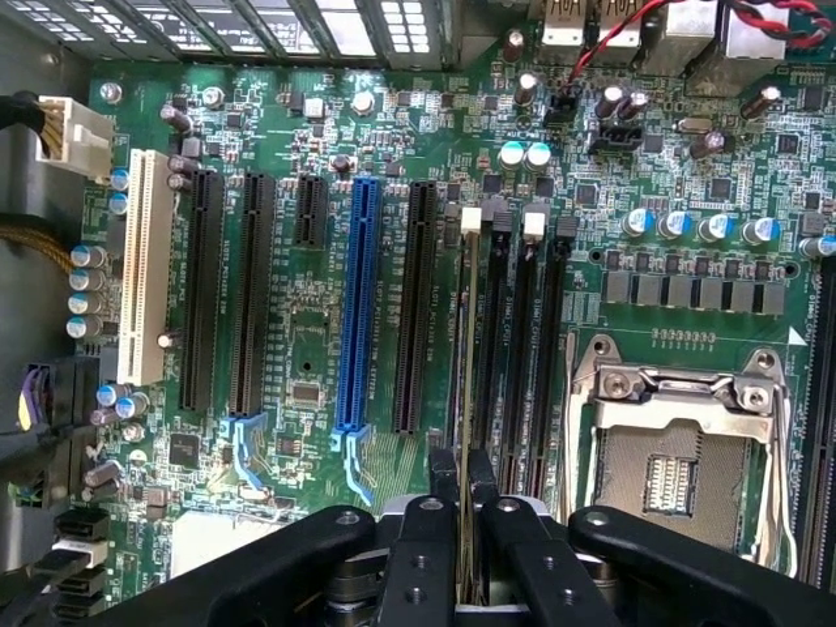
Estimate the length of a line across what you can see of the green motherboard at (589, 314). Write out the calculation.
Physical size ≈ 21.8 cm
Endpoints: (214, 329), (816, 306)
Apparent size = √((816 - 214)² + (329 - 306)²) = 602 px
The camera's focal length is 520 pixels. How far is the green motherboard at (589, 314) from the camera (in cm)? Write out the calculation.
Depth = focal length · physical size / apparent size = 520 · 21.8 / 602 = 18.8 cm
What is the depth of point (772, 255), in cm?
17.8
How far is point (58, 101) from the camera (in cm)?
17.5
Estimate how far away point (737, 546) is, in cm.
17.9
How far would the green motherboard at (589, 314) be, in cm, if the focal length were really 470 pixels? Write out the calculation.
Depth = focal length · physical size / apparent size = 470 · 21.8 / 602 = 17.0 cm
